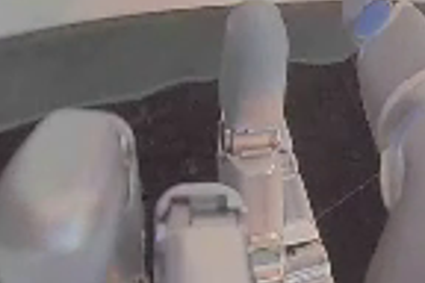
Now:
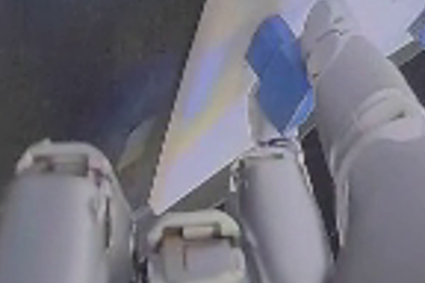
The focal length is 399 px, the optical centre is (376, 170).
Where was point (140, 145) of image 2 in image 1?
out of view
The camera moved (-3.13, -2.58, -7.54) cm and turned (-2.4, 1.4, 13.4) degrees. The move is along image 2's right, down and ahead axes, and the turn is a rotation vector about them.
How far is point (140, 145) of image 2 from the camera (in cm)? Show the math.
In image 1: out of view, so can't triangulate
Depth ~ 12.3 cm
